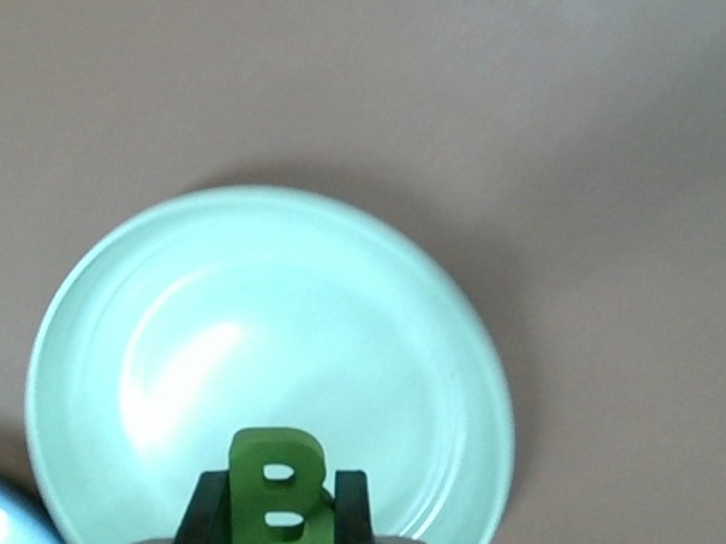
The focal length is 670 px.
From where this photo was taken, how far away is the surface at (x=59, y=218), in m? 0.286
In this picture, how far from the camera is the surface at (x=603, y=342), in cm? 26.9
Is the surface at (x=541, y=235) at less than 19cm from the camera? nope
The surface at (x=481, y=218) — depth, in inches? 10.5
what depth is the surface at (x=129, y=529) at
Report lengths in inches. 11.6
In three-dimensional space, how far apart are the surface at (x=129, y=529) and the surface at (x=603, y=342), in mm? 220
